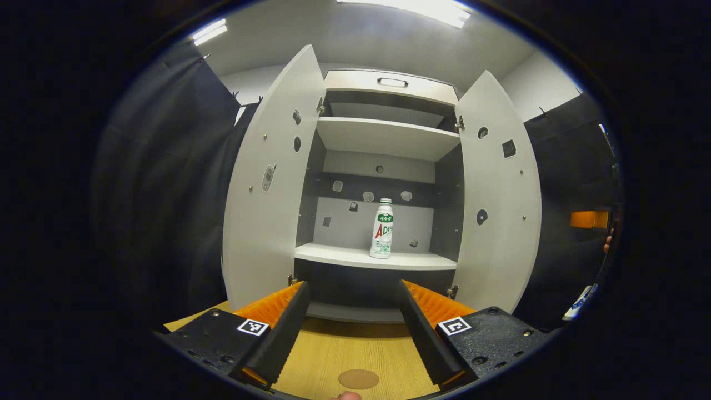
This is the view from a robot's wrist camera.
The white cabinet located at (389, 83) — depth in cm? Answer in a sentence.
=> The depth of the white cabinet located at (389, 83) is 51.1 centimeters.
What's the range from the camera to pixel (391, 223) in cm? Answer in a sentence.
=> The distance from the camera to pixel (391, 223) is 52.8 centimeters.
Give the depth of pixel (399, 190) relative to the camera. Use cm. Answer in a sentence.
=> Judging by eye, pixel (399, 190) is 73.5 centimeters from the camera.
